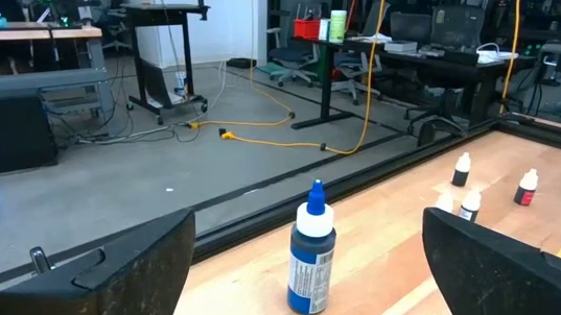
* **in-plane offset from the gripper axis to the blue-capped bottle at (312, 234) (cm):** right by 1, then down by 7
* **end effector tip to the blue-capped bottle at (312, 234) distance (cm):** 14
